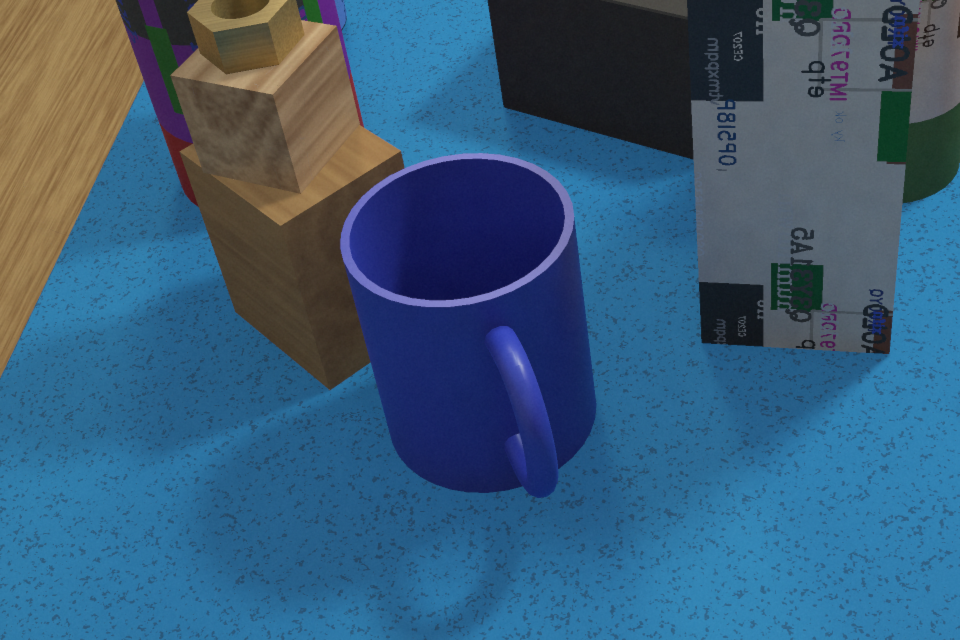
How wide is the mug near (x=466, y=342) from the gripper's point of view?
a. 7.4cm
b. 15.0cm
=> a
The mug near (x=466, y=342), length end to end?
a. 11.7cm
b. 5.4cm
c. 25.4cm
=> a
